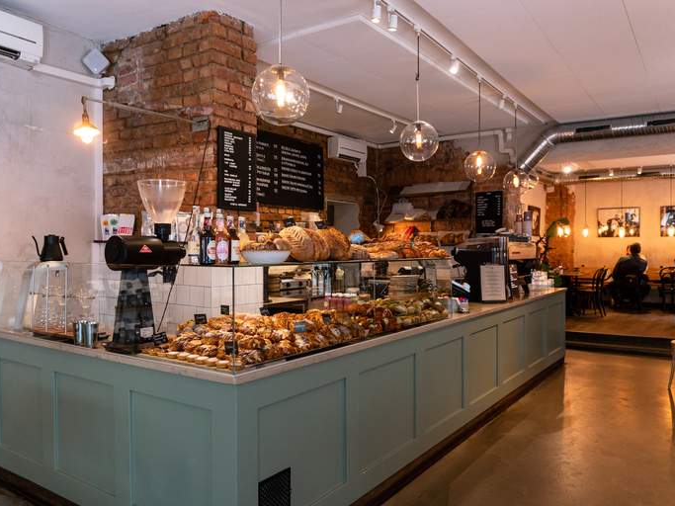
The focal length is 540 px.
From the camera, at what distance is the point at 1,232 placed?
159 inches

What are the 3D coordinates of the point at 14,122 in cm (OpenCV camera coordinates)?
(-245, -99, 411)

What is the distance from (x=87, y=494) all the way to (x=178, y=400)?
888mm

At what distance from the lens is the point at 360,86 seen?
5.90 metres

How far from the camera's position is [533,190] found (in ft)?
36.4

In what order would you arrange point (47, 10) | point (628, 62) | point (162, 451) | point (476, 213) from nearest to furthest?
point (162, 451) < point (47, 10) < point (628, 62) < point (476, 213)

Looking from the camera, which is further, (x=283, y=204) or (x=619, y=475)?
(x=283, y=204)

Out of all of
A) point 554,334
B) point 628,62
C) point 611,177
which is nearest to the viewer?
point 628,62

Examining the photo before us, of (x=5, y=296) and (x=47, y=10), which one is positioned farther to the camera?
(x=47, y=10)

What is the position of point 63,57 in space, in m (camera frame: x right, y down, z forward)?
(-2.20, -1.57, 4.35)

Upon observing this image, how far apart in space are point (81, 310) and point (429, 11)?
3191mm

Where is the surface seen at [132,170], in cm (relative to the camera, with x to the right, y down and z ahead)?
(-168, -68, 445)

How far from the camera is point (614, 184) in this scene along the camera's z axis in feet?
43.0

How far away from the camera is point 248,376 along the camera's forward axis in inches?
86.1

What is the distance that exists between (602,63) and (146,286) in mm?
4866

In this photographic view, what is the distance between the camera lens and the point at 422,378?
347 centimetres

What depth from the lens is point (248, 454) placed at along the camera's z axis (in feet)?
7.19

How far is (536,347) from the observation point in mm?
5681

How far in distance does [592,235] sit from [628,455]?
34.7ft

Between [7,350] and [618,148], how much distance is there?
313 inches

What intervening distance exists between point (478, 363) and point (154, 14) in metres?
3.63

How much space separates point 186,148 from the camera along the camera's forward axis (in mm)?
4100
